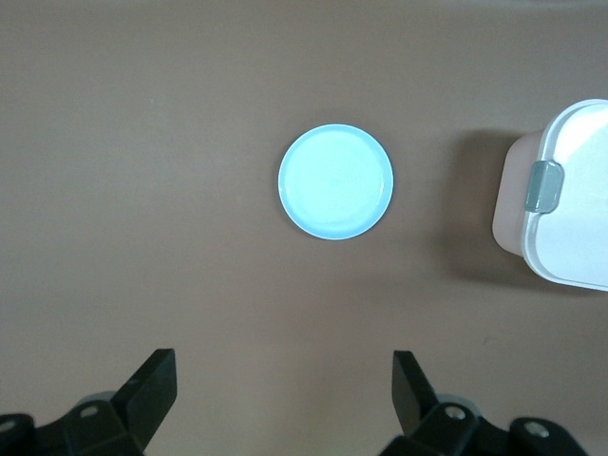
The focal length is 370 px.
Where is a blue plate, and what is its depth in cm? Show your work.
Pixel: (336, 171)
Opposite edges: (335, 124), (335, 239)
Size in pixels = 239 - 124 = 115 px
Actual size ≈ 18.6 cm
Distance from the camera = focal length · actual size / size in pixels = 370 · 18.6 / 115 = 59.8 cm
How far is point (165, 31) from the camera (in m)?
0.58
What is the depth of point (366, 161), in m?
0.60
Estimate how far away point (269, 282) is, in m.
0.63
